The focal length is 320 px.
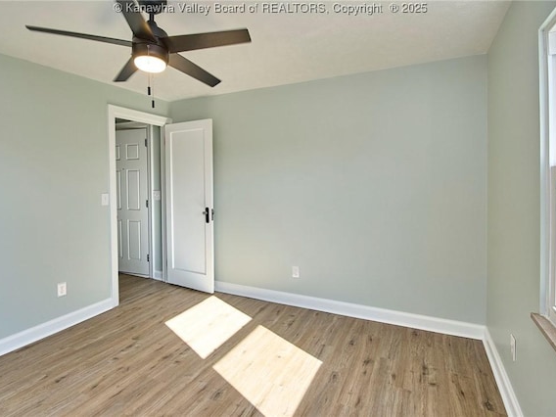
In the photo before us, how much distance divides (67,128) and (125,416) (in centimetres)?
252

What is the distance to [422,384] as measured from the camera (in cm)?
217

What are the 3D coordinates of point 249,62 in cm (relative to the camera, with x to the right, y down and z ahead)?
(-26, -129, 281)

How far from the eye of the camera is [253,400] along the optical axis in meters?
1.99

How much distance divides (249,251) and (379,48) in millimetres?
2458

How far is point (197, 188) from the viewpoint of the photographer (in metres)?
3.94

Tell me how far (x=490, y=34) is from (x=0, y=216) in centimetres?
397

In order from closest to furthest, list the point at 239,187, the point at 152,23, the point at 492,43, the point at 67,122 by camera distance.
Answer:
the point at 152,23 → the point at 492,43 → the point at 67,122 → the point at 239,187

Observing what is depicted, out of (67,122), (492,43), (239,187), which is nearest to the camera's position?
(492,43)

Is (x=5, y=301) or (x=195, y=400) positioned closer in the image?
(x=195, y=400)

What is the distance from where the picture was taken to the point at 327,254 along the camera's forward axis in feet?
11.0

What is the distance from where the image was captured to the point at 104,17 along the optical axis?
1994mm

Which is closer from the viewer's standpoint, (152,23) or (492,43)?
(152,23)

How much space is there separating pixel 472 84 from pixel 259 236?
2496mm

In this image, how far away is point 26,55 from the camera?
8.37 ft

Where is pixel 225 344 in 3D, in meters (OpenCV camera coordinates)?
(-0.45, 1.15, 2.70)

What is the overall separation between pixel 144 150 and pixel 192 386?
3.29 m

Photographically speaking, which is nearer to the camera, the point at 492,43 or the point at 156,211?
the point at 492,43

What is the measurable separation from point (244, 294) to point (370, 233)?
168cm

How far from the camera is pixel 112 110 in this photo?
11.1 feet

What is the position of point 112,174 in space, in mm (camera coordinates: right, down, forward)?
(-1805, -367, 3428)

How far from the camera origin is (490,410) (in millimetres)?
1905

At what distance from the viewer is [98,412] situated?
1878mm
